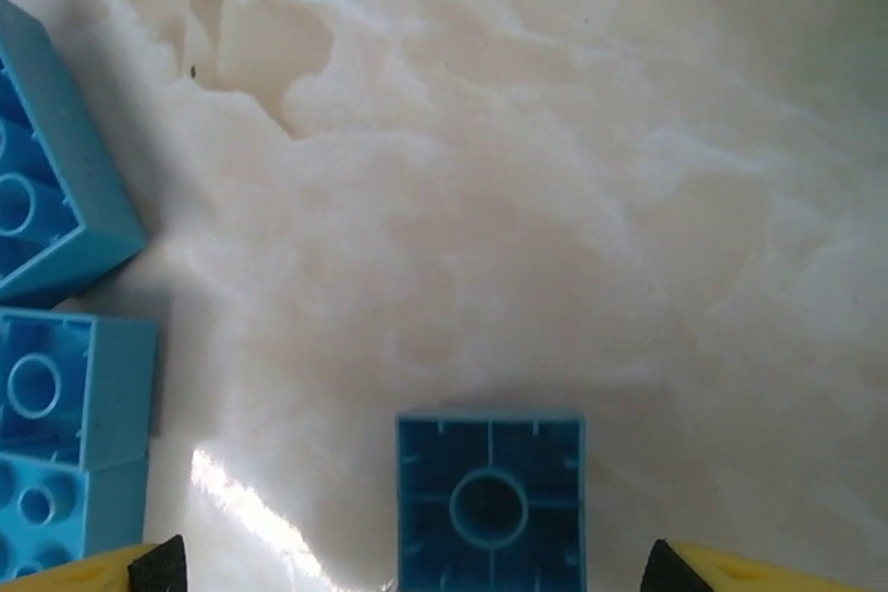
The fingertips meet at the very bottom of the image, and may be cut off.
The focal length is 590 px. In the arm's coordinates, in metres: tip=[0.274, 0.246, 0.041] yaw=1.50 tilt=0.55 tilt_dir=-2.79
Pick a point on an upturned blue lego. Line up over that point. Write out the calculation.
Upturned blue lego: at (491, 505)
Where the gripper would land: (426, 555)
Error right in the picture ≈ 0.010 m
Error up in the picture ≈ 0.009 m
Picture right, in the arm's axes = (cos(yaw), sin(yaw)) = (cos(1.50), sin(1.50)) = (0.071, 0.997)
Picture up, in the arm's axes = (-sin(yaw), cos(yaw)) = (-0.997, 0.071)
Move = error right * picture right + error up * picture up = 0.010 * (0.071, 0.997) + 0.009 * (-0.997, 0.071) = (-0.008, 0.011) m
New position = tip + move = (0.274, 0.246) + (-0.008, 0.011) = (0.266, 0.257) m
Length of the move = sqrt((-0.008)^2 + 0.011^2) = 0.014 m
Lined up to begin with (within 0.02 m)? 0.014 < 0.02, so yes
